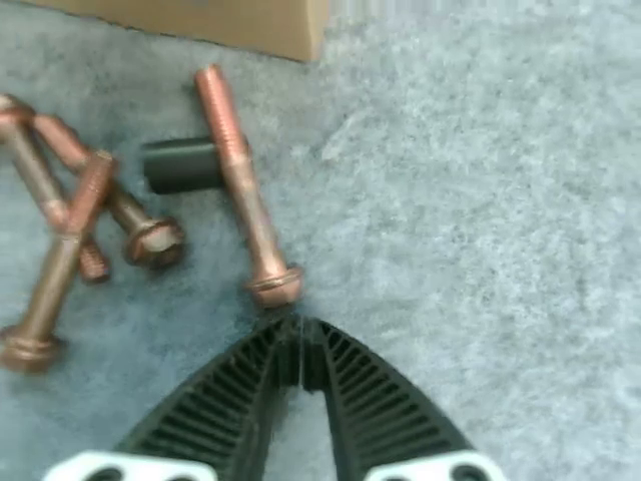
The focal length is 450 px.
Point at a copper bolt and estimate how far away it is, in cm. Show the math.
Position in the image: (274, 285)
Opposite edges: (195, 78), (284, 303)
Apparent size = √((284 − 195)² + (303 − 78)²) = 242 px
Physical size ≈ 7.8 cm
Depth = focal length × physical size ÷ apparent size = 450 × 7.8 ÷ 242 = 14.5 cm
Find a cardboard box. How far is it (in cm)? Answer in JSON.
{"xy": [276, 27], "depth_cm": 14.7}
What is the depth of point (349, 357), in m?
0.11
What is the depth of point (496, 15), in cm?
16.6
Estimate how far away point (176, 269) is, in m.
0.15
